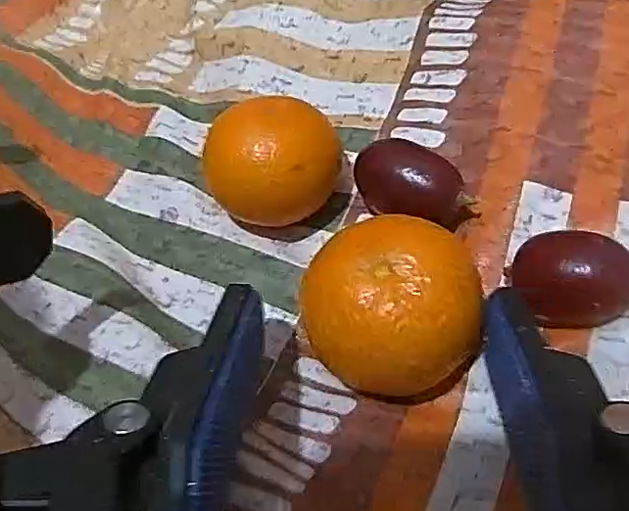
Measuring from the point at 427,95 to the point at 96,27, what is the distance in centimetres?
14.8

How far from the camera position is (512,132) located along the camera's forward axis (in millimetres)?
142

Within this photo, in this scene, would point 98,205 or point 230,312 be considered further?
point 98,205

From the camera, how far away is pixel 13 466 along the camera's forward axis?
0.076 m

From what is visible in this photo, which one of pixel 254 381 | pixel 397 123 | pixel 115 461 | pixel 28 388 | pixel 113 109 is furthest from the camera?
pixel 113 109

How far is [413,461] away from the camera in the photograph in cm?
11.4

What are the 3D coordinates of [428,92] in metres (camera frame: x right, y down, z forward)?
(0.031, -0.044, 0.157)

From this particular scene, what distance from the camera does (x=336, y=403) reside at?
12.6cm

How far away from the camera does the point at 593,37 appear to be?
147 mm

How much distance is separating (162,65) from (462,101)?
0.110 metres

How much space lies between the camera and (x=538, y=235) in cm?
12.3

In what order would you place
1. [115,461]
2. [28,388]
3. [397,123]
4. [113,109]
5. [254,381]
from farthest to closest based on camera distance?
[113,109]
[397,123]
[28,388]
[254,381]
[115,461]

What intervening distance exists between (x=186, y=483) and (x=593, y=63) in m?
0.140

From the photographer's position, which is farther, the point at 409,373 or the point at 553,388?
the point at 409,373

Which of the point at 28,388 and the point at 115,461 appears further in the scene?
the point at 28,388

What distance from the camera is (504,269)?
12.9cm

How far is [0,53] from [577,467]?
0.240m

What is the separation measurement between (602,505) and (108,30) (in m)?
0.231

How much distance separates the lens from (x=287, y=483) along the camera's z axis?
0.367 feet

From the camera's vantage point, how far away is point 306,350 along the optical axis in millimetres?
135

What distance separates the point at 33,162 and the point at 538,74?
6.12 inches

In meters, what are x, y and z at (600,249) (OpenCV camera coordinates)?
(0.057, 0.000, 0.113)

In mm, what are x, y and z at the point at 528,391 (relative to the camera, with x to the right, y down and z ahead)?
(32, 22, 88)
